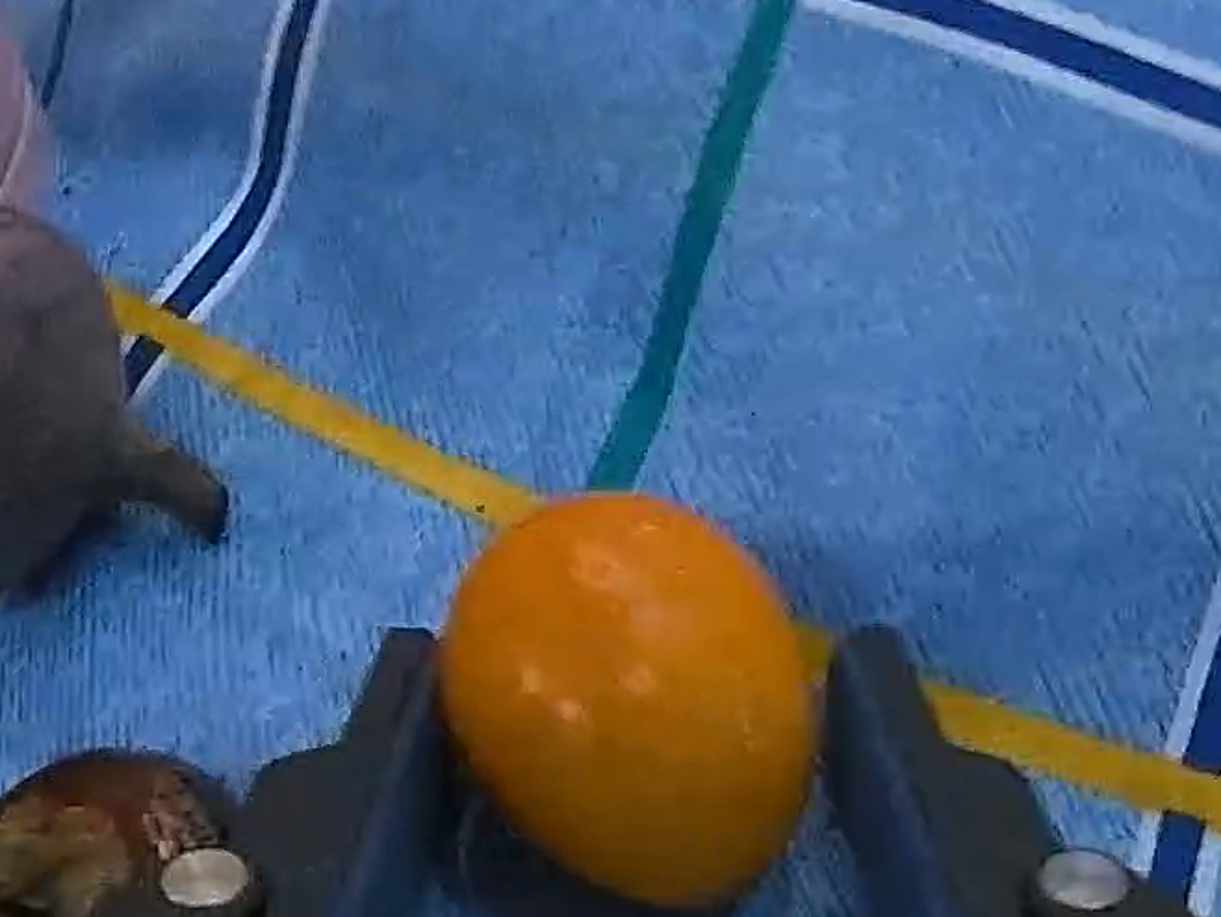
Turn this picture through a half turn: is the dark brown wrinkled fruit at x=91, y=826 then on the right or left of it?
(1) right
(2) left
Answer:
1
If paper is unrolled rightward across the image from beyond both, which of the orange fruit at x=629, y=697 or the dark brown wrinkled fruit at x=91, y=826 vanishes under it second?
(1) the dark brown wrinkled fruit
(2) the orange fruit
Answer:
2
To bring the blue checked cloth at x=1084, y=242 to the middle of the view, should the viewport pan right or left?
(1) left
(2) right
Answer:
2
